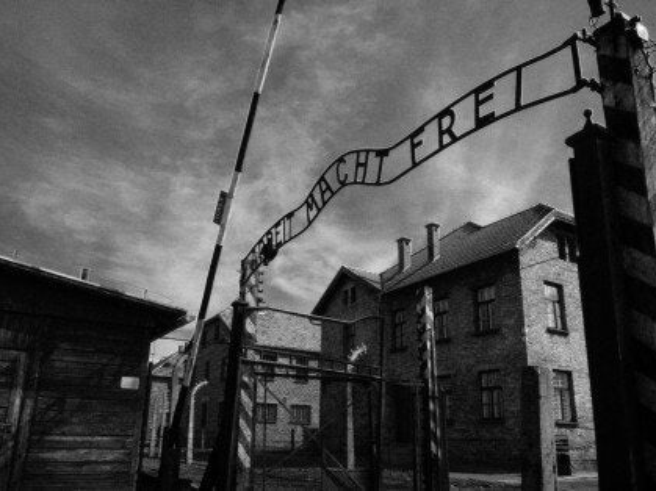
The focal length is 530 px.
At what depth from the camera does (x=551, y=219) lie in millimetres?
20496

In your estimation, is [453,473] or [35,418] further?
[453,473]

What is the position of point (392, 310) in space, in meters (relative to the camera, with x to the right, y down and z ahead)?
(2.98, 3.02, 24.61)

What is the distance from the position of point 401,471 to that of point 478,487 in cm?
529

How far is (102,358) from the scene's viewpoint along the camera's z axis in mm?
9393

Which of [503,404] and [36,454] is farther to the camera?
[503,404]

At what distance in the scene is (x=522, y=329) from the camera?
18477 mm

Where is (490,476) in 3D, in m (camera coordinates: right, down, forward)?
(4.86, 6.89, 15.86)

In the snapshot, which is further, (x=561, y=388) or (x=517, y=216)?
(x=517, y=216)

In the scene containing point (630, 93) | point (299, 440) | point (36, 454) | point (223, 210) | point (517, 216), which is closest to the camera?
point (630, 93)

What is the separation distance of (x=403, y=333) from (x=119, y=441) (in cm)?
1608

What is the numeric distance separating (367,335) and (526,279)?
8939 millimetres

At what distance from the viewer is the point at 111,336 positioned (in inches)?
376

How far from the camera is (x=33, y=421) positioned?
8.66m

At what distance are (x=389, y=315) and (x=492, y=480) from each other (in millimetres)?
11157

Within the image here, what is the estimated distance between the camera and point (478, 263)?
20882mm

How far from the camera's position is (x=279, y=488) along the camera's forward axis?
31.4 feet

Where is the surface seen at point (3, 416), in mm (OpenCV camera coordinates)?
(-5152, 2729, 8446)

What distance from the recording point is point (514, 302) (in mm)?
19024

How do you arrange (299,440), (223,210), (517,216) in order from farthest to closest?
(299,440) > (517,216) > (223,210)

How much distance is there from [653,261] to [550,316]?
18.8 meters

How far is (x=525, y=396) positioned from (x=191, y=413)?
1819 cm

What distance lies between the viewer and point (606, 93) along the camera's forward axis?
8.70ft
